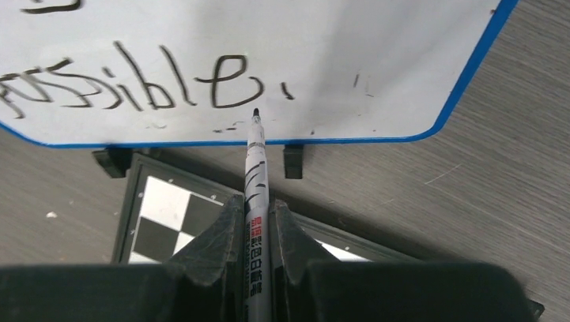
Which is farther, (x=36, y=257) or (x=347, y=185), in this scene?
(x=36, y=257)

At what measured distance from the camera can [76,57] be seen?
0.162 meters

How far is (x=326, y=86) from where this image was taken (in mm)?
165

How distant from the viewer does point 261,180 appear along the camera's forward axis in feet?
0.470

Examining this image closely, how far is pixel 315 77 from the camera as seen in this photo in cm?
16.1

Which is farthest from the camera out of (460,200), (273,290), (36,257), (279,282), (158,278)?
(36,257)

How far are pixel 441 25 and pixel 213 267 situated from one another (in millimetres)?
117

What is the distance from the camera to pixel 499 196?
25.1 centimetres

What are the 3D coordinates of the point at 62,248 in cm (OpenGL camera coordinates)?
(-21.2, -8.4, -31.1)

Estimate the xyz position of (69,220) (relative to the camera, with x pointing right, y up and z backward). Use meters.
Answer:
(-0.198, -0.055, -0.302)

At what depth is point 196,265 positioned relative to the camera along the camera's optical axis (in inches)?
2.97

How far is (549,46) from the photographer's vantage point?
22.4cm

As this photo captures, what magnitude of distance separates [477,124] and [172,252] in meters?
0.246

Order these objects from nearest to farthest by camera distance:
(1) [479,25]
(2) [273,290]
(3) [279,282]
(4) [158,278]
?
(4) [158,278] → (3) [279,282] → (2) [273,290] → (1) [479,25]

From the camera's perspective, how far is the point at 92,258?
0.309 metres

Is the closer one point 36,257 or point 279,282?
point 279,282

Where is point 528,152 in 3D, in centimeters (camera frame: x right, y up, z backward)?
(16.6, 0.6, -24.1)

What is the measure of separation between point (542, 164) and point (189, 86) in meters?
0.239

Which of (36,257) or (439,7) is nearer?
(439,7)

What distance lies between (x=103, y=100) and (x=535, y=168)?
28.6cm

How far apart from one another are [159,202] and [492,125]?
0.810 ft

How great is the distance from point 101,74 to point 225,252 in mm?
137

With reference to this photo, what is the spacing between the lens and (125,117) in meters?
0.211
